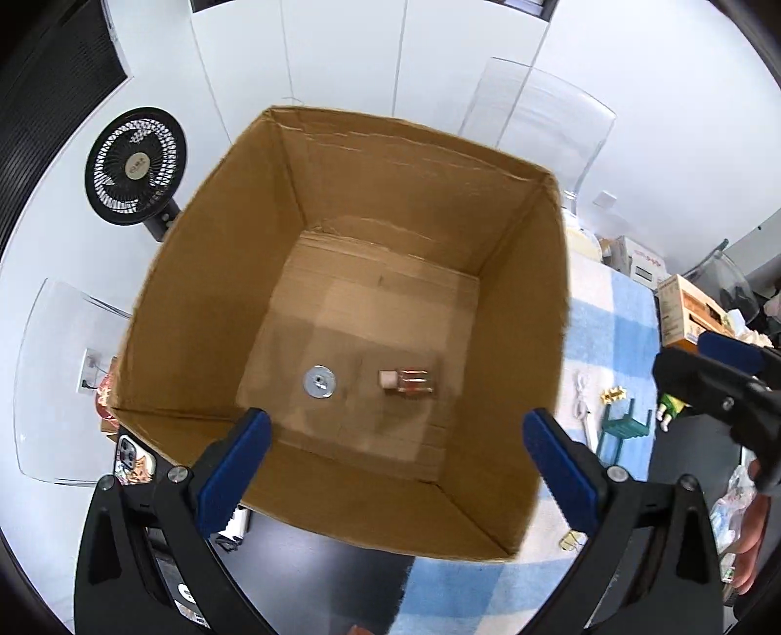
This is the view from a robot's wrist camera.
How far is the silver disc at (x=320, y=381) from the teal toy stool at (x=625, y=428)? Answer in centimeters. Digits only.
Answer:
42
For a 9.8 cm opening, is the silver disc at (x=320, y=381) narrow enough? Yes or no?
Answer:
yes
Is it the open cardboard box at (x=205, y=274) or the pale cap at (x=389, y=380) that's closer to the camera?
Answer:
open cardboard box
